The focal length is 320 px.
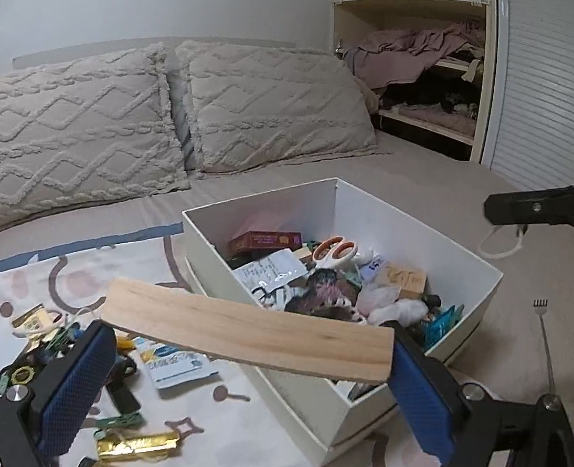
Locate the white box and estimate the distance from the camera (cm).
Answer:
[476,265], 34.1 cm

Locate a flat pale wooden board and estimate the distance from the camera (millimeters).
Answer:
(245, 329), 95 millimeters

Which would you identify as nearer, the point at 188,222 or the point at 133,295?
the point at 133,295

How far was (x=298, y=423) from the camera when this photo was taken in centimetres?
23.6

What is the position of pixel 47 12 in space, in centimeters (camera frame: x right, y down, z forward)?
(-78.3, -77.7, 67.7)

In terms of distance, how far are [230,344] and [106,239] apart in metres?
0.485

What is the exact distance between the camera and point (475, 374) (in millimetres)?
329

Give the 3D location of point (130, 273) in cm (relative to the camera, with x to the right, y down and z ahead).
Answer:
(-21.9, 5.8, 41.5)

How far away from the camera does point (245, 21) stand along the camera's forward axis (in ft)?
3.704

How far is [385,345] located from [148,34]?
4.133 ft

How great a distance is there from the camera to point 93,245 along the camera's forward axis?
455 mm

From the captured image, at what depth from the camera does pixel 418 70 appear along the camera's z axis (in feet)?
3.487

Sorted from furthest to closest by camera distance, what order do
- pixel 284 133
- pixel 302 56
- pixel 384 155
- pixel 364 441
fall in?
pixel 384 155 → pixel 302 56 → pixel 284 133 → pixel 364 441

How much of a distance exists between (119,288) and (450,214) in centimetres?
76.9

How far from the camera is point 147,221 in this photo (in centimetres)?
61.4

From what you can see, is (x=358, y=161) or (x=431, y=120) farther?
(x=431, y=120)

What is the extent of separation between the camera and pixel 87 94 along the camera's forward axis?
59.1cm

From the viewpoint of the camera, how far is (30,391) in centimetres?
5.6

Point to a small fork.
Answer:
(540, 311)

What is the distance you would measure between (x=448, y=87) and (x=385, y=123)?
1.132ft
